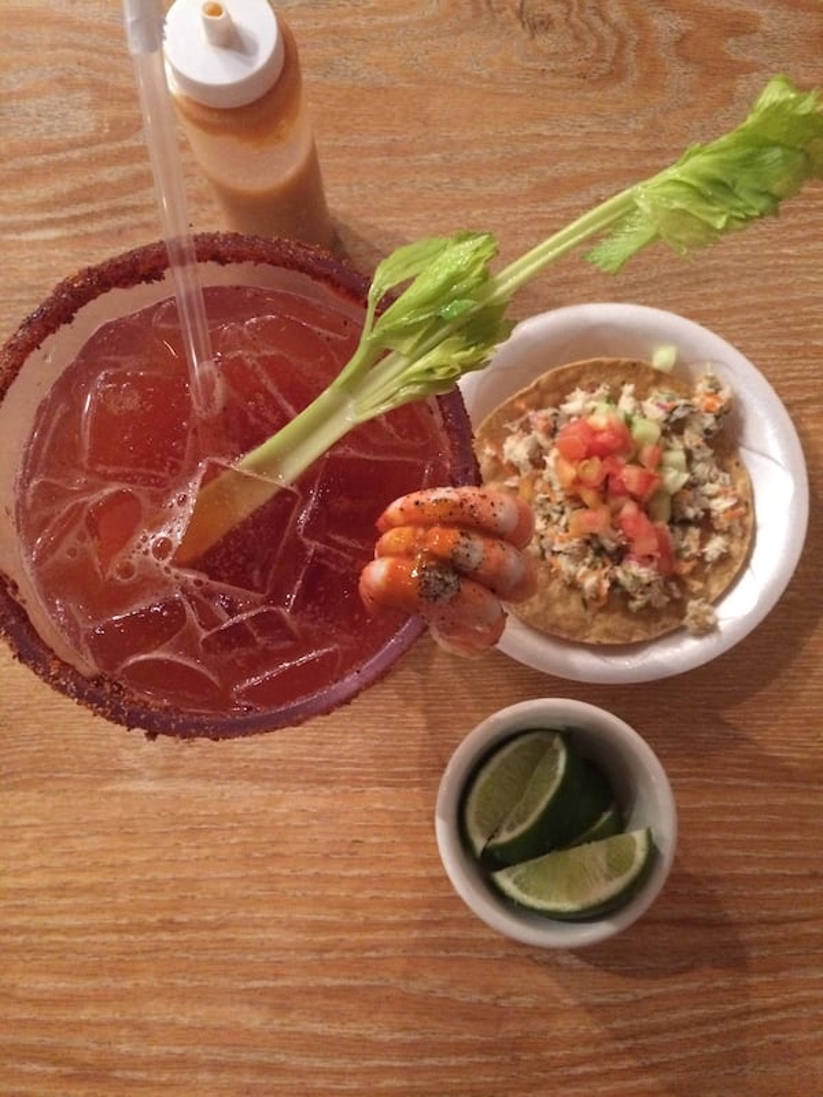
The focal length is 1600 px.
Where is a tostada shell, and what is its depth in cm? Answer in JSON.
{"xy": [552, 588], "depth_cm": 65.6}
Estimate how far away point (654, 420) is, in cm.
67.7
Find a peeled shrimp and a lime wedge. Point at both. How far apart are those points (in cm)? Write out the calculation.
Peeled shrimp: at (453, 562), depth: about 49.6 cm
Lime wedge: at (580, 876), depth: about 58.6 cm
Gap in the image plane: about 12.6 cm
Depth gap = 58.6 - 49.6 = 9.0 cm
Total distance = sqrt(gap in the image plane^2 + depth gap^2) = sqrt(12.6^2 + 9.0^2) = 15.5 cm
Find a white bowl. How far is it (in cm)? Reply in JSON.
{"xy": [755, 451], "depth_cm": 67.1}
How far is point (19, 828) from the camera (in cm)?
63.2
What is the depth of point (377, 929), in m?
0.62
